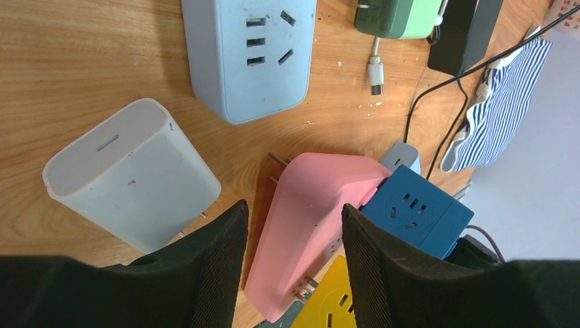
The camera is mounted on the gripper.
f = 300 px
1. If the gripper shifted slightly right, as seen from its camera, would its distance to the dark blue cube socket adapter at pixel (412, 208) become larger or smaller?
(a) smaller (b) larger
a
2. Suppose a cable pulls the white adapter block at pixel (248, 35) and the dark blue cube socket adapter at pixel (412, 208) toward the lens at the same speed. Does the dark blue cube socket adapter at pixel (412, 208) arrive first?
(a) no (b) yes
a
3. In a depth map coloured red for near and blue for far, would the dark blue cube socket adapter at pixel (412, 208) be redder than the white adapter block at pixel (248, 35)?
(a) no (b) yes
a
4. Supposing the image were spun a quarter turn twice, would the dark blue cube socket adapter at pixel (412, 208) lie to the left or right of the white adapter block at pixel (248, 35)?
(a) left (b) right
a
